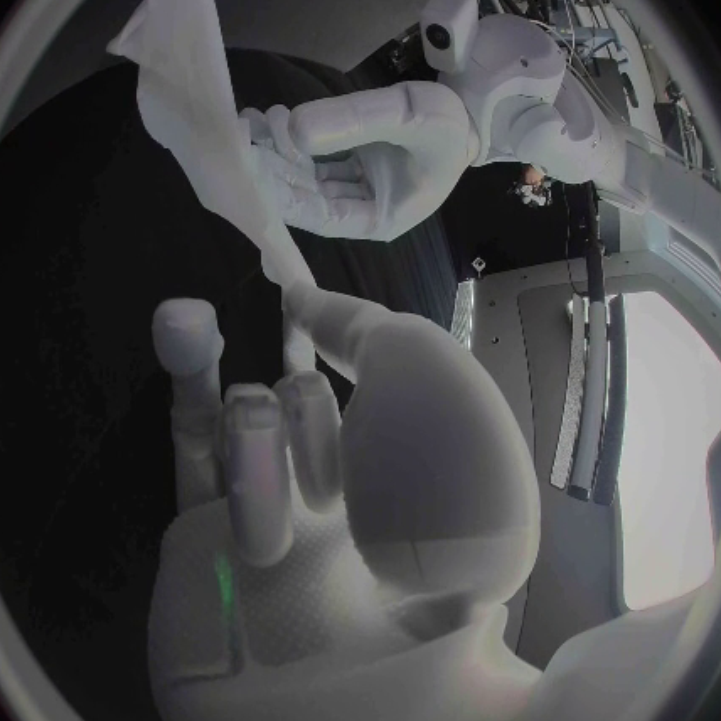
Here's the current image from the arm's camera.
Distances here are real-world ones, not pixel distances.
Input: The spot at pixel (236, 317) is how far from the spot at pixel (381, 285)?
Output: The segment joining the spot at pixel (381, 285) and the spot at pixel (236, 317) has a length of 0.87m.
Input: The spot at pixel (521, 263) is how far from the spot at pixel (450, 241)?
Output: The segment joining the spot at pixel (450, 241) and the spot at pixel (521, 263) has a length of 0.88m.
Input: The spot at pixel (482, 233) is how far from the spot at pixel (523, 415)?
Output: The segment joining the spot at pixel (523, 415) and the spot at pixel (482, 233) has a length of 1.72m.
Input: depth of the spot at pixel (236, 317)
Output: The range from the camera to the spot at pixel (236, 317) is 0.54m.
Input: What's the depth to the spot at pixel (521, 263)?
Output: In this image, the depth of the spot at pixel (521, 263) is roughly 2.20m.
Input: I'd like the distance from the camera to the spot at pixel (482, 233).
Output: Looking through the camera, the spot at pixel (482, 233) is about 2.23m away.
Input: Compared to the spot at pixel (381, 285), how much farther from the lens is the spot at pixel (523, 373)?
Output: Seen from the camera, the spot at pixel (523, 373) lies further off than the spot at pixel (381, 285) by about 0.27m.
